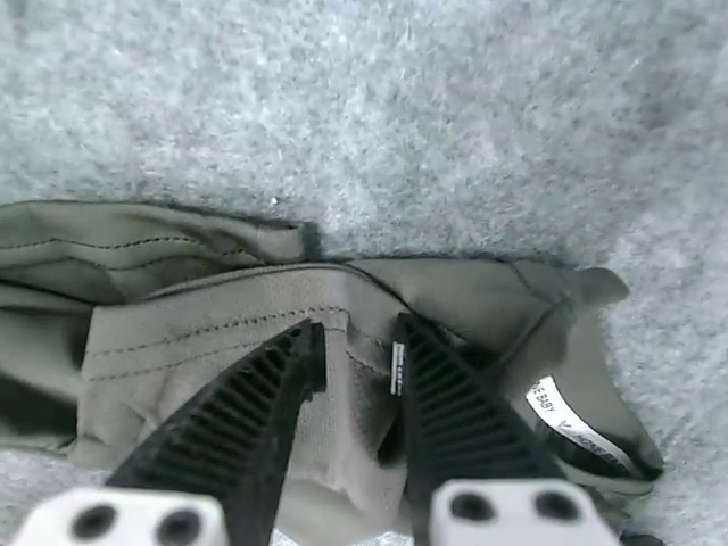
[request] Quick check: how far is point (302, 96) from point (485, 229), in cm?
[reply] Around 5.7 centimeters.
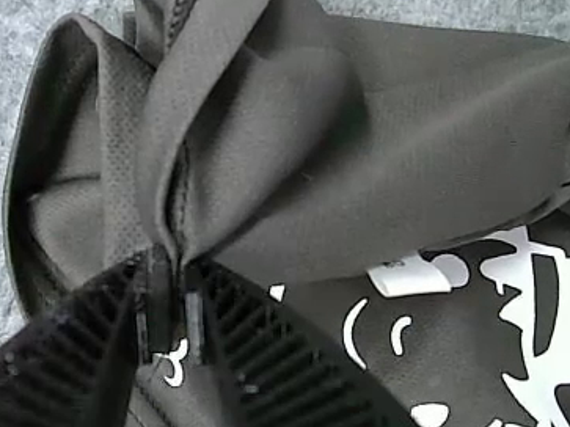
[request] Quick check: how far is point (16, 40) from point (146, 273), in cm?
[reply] Around 10.8 centimeters.
